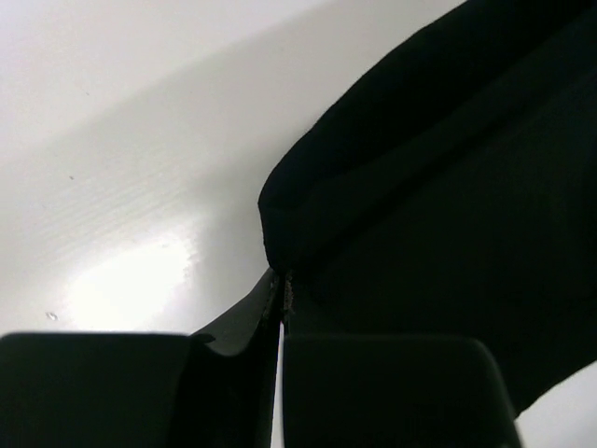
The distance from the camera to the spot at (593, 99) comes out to twenty-five centimetres.
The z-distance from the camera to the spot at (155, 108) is twenty-seven centimetres.
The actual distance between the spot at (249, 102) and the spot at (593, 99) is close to twenty-four centimetres.
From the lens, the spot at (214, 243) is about twenty-eight centimetres away.
